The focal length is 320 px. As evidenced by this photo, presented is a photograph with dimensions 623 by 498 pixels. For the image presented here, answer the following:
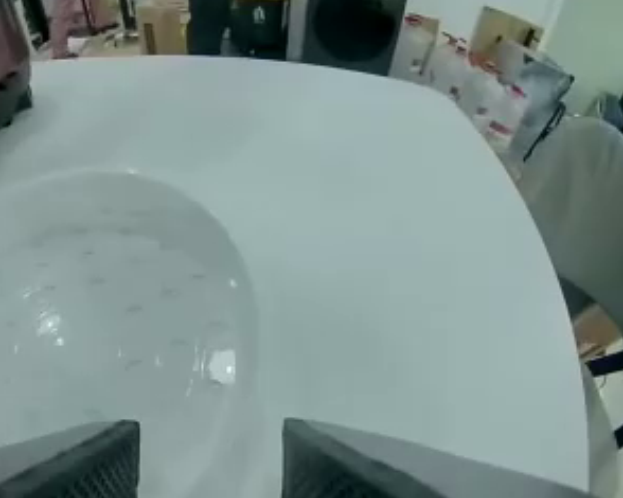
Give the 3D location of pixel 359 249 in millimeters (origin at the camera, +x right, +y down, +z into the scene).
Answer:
(34, 0, 236)

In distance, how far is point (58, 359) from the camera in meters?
0.137

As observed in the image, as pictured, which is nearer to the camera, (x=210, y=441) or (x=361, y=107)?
(x=210, y=441)

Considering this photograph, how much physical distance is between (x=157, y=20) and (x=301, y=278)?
2.544 metres

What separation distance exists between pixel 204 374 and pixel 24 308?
4.93 inches

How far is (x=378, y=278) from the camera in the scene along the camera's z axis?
0.223m

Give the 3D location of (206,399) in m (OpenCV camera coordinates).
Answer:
(-0.051, 0.078, 0.148)

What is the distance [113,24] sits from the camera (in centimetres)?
244.1

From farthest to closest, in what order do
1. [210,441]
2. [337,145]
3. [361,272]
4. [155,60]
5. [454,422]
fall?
1. [155,60]
2. [337,145]
3. [361,272]
4. [454,422]
5. [210,441]

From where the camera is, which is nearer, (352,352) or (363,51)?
(352,352)

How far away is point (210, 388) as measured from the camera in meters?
0.152

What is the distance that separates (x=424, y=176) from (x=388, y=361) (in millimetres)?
195

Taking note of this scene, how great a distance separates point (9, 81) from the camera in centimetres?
20.8

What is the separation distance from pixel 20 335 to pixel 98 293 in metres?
0.059

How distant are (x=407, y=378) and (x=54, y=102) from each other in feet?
1.584

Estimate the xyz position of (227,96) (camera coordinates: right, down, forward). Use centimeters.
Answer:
(-9.2, -18.5, 35.7)

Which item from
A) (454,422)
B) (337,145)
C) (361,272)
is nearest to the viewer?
(454,422)

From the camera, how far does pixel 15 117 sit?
27.4 centimetres

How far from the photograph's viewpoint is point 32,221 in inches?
6.00

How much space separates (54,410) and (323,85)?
0.448 metres

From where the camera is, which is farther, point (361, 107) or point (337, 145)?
point (361, 107)

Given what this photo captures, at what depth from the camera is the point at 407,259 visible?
23.9cm

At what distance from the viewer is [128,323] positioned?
0.504ft
